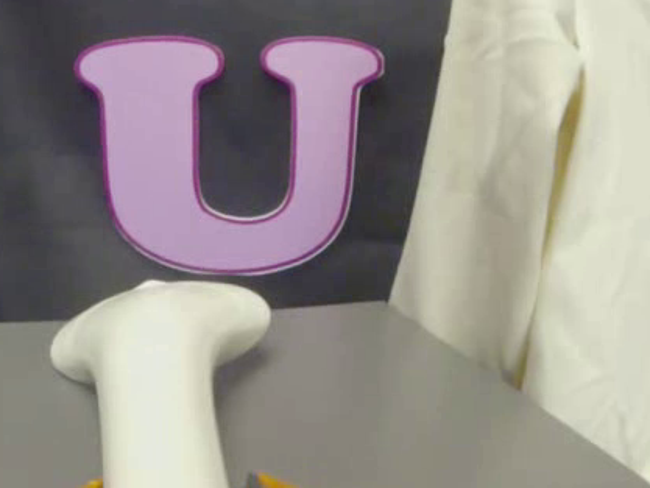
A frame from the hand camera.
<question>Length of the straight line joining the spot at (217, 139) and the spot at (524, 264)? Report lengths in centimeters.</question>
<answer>Around 36.9 cm.</answer>
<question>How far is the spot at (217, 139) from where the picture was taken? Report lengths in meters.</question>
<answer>It's 0.520 m away.</answer>
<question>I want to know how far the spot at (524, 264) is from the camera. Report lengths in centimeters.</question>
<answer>Approximately 25.2 cm.</answer>
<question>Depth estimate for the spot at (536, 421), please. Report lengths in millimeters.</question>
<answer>It's roughly 221 mm from the lens.</answer>
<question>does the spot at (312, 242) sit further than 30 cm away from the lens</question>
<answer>Yes</answer>
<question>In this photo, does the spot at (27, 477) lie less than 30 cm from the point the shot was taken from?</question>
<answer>Yes</answer>
